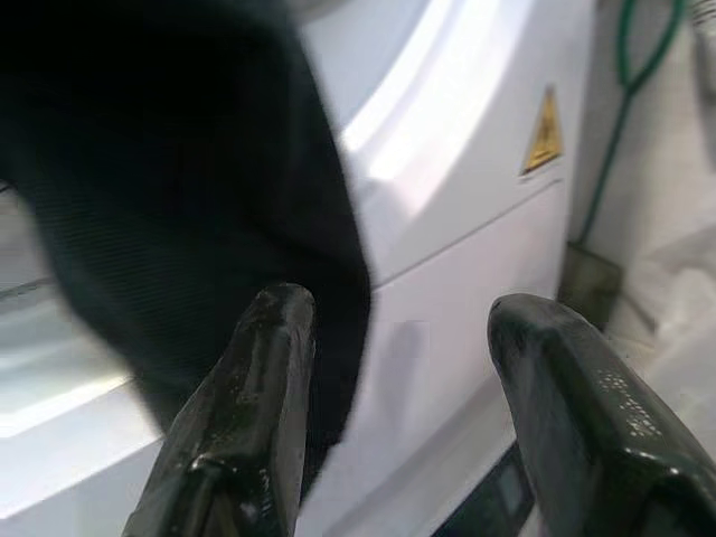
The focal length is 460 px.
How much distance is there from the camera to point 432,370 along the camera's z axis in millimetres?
222

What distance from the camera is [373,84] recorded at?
0.595ft

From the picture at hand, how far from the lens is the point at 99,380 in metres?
0.131

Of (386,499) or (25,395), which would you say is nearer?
(25,395)

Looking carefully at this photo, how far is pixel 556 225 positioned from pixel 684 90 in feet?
0.445

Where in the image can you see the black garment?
[169,201]

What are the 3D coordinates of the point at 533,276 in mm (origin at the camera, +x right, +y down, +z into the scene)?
(103, 6, 273)

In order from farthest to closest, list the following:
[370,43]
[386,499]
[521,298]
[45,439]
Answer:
1. [386,499]
2. [370,43]
3. [45,439]
4. [521,298]

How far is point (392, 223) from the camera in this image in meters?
0.177

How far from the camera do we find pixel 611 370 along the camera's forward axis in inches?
2.54

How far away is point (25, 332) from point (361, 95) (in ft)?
0.453

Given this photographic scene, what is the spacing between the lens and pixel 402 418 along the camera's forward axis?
216 mm

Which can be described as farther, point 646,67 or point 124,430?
point 646,67

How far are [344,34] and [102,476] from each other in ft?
0.539

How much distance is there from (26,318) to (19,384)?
1.8 cm

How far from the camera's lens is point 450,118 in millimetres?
190

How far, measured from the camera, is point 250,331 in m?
0.074

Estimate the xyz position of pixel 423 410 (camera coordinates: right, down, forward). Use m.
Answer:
(0.031, 0.072, 0.228)
